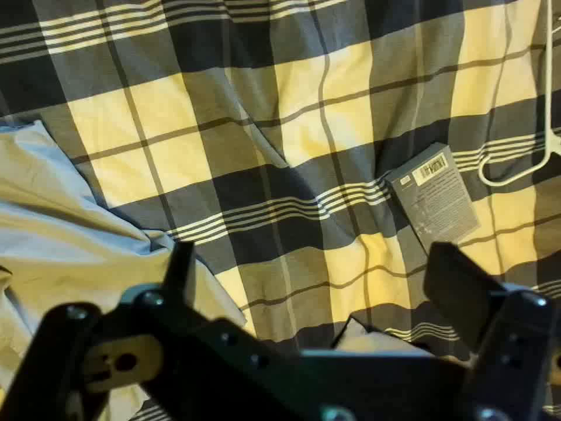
width across the flat grey package (millimetres) = 107
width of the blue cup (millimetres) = can't see any blue cup
